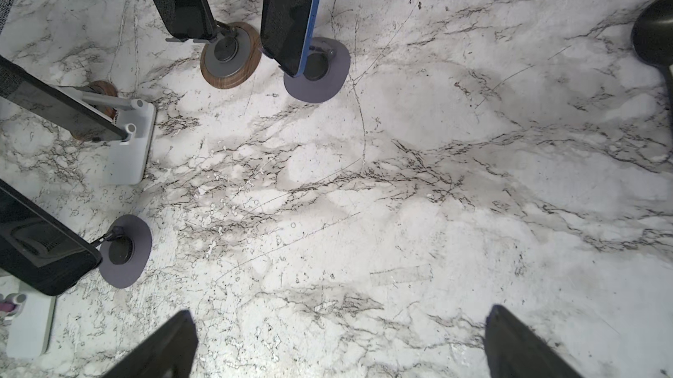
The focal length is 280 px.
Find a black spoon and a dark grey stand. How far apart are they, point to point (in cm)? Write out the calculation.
Black spoon: pixel (655, 28), depth ≈ 23.9 cm
Dark grey stand: pixel (315, 87), depth ≈ 33.6 cm
Gap in the image plane ≈ 29.8 cm
Depth gap = 33.6 - 23.9 = 9.7 cm
Distance = √(gap in the image plane² + depth gap²) = √(29.8² + 9.7²) = 31.3 cm
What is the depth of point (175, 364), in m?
0.08
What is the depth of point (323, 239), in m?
0.29
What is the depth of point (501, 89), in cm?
27.6
